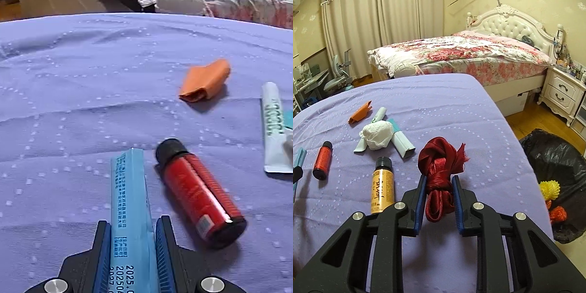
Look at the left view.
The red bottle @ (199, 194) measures 2.4 centimetres across.
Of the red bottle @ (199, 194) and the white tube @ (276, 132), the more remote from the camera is the white tube.
